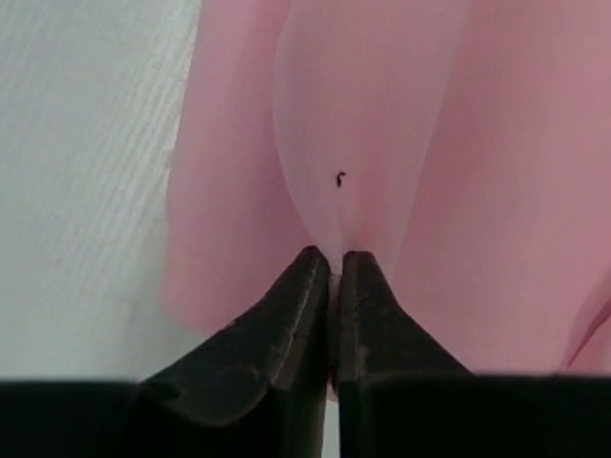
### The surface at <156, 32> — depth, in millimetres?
203 millimetres

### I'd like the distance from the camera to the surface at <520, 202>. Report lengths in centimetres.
20.7 centimetres

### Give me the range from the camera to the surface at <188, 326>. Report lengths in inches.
8.8 inches

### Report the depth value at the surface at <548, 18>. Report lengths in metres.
0.195 metres

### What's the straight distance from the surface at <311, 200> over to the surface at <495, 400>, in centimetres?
13.5 centimetres

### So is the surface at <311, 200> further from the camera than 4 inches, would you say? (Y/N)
Y

